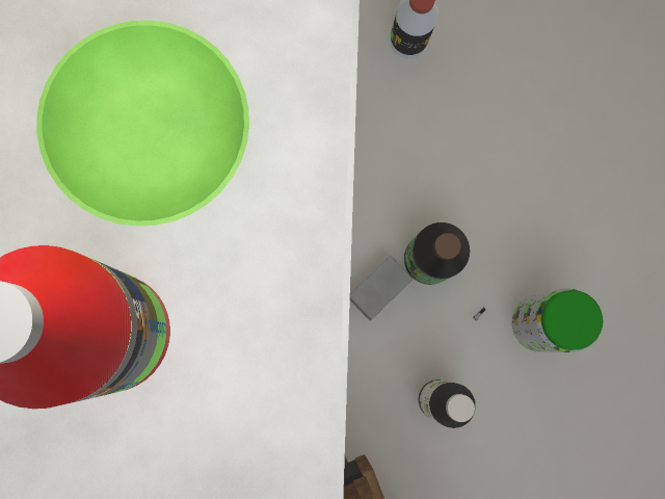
the jar near (x=557, y=321) depth value (centimeters):
95
nearer of the bottle near (x=447, y=402) and the bowl near (x=142, y=123):
bowl
depth of the block near (x=380, y=288) (centimeters):
106
